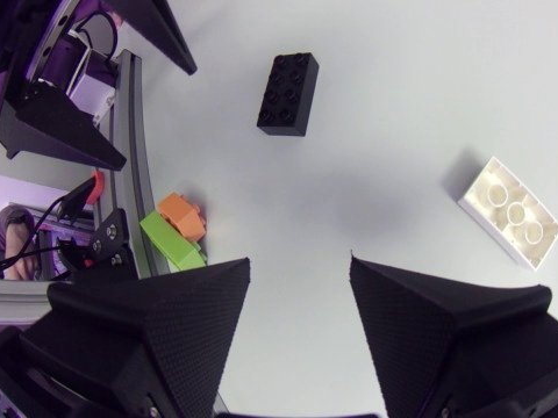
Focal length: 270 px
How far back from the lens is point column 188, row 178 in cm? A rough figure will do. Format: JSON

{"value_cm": 24}

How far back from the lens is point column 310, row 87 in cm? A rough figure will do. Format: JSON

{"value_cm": 18}

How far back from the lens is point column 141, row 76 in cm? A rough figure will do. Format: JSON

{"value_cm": 32}

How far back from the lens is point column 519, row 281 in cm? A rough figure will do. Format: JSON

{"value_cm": 11}

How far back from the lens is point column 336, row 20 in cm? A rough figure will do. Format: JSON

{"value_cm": 18}

